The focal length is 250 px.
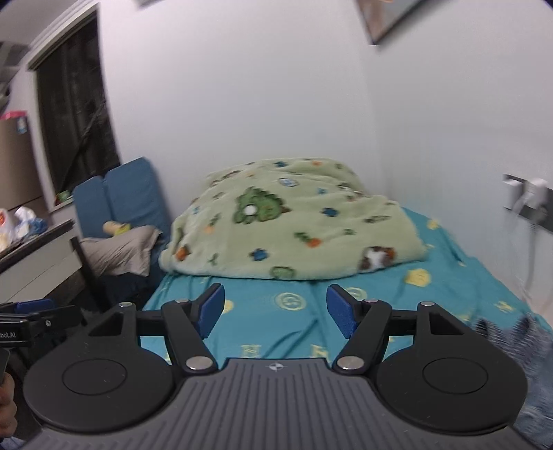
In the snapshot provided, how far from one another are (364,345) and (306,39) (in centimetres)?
143.8

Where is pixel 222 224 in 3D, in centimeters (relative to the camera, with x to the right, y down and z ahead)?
(-18.3, -0.1, 85.6)

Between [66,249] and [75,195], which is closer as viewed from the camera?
[66,249]

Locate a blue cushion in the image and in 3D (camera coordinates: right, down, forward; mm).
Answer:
[121,197], at (-897, -155, 1290)

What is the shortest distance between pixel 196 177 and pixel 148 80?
664 mm

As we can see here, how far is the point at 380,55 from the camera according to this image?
867 millimetres

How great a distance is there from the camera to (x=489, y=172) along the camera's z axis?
18.59 inches

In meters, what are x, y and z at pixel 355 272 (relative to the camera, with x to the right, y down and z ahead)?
(0.201, 0.123, 0.641)

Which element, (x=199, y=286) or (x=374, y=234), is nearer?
(x=374, y=234)

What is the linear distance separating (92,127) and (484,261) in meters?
2.15

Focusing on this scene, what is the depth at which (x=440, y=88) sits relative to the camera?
1.868 ft

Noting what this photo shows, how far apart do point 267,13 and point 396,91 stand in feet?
2.70

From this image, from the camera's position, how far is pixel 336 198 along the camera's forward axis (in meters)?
0.90

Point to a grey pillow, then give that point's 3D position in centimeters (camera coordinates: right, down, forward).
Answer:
(118, 253), at (-71.1, 12.6, 99.2)

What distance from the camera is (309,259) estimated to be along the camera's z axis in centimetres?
70.5

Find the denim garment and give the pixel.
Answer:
(512, 332)

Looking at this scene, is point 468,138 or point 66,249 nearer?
point 468,138

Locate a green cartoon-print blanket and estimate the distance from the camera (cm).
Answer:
[294, 225], 79.7 cm

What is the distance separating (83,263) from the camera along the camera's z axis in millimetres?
782

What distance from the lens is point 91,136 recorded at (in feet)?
4.48

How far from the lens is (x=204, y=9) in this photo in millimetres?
1030
